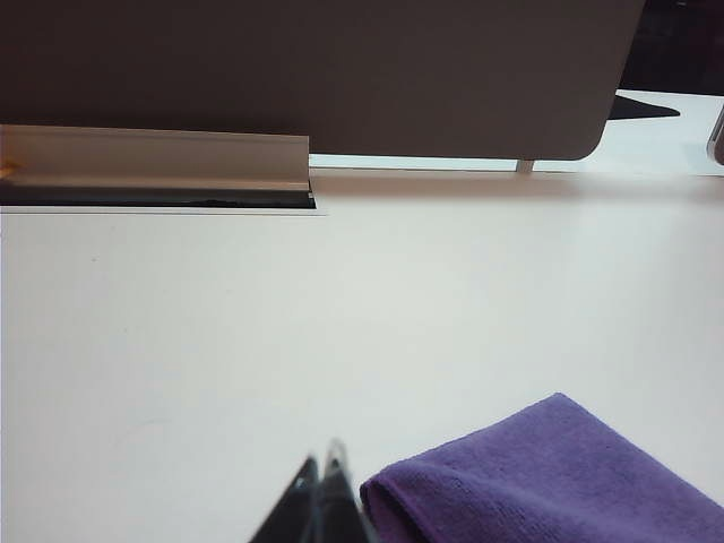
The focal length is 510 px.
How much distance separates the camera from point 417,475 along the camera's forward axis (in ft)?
0.765

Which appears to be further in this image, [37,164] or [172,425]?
[37,164]

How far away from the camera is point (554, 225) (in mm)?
586

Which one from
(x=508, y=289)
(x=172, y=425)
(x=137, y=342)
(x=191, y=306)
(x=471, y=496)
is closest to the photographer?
(x=471, y=496)

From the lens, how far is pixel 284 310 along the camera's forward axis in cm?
39.7

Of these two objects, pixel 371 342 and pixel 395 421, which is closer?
pixel 395 421

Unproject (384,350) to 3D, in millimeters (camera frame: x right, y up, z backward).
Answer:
(9, -55, -365)

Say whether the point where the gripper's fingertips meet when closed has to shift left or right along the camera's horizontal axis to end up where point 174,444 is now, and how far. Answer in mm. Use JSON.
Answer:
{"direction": "left", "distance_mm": 98}

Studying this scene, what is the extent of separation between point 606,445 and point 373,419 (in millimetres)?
129

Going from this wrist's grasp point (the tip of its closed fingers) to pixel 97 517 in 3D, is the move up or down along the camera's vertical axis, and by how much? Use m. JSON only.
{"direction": "down", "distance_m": 0.076}

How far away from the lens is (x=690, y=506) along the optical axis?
0.812 ft

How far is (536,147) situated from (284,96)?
0.352m

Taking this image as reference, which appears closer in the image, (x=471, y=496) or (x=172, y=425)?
(x=471, y=496)

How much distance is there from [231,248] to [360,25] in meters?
0.310

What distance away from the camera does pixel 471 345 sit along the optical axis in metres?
0.378

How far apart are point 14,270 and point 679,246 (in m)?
0.644

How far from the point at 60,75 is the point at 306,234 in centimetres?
33.2

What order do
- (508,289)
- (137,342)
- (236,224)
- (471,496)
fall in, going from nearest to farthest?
1. (471,496)
2. (137,342)
3. (508,289)
4. (236,224)

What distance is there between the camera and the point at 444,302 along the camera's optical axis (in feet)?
1.398

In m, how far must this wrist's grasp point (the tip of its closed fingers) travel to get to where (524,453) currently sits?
0.202

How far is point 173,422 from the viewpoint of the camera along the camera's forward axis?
0.293m

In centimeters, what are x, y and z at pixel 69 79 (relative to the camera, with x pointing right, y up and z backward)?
(-33.3, 21.3, -56.8)

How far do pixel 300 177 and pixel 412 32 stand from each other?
216mm

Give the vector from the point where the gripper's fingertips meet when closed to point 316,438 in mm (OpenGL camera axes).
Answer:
(-22, -56, -196)

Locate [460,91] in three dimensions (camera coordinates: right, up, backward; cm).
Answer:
(11.4, 23.2, -65.6)

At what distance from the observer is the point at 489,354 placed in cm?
37.1

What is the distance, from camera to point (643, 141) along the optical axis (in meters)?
0.961
